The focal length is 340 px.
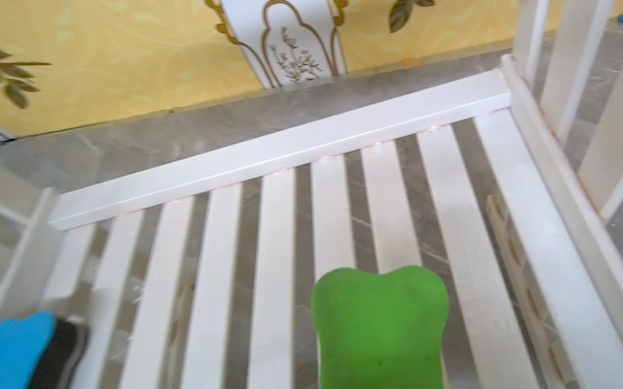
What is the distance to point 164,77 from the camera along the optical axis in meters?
0.536

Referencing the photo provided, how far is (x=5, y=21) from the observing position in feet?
1.641

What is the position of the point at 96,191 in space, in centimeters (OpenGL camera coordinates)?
(-12.7, 0.0, -24.1)

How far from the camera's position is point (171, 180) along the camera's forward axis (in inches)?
8.82

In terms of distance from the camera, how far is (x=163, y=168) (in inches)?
9.22

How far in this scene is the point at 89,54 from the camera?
52.2cm

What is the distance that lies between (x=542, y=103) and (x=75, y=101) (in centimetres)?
63.1

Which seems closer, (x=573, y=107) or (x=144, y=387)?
(x=573, y=107)

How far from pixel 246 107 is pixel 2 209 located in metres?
0.299

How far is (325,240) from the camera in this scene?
0.565 ft

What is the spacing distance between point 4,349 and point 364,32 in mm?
421

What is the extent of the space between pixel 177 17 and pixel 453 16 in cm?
33.5

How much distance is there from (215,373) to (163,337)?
0.117ft

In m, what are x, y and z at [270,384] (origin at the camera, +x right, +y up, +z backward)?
(-0.016, -0.073, -0.143)

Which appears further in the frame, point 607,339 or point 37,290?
point 37,290

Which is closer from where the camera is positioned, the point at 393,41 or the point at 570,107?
the point at 570,107

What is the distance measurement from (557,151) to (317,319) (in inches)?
4.78

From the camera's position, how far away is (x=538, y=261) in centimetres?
12.7

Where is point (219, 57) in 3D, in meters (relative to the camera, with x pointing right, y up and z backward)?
(-0.114, 0.168, -0.502)

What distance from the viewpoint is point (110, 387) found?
0.180 m

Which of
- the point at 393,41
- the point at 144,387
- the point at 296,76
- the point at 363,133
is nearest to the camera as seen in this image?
the point at 144,387

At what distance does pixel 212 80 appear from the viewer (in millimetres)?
529

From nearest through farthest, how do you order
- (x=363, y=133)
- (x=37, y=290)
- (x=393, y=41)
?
(x=363, y=133)
(x=37, y=290)
(x=393, y=41)
